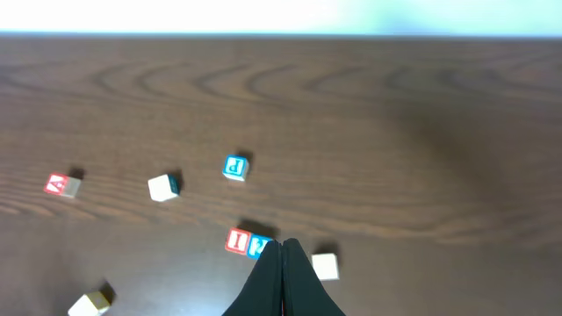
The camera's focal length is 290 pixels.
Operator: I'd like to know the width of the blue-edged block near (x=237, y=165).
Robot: 3 centimeters
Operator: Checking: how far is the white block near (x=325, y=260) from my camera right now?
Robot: 38 centimeters
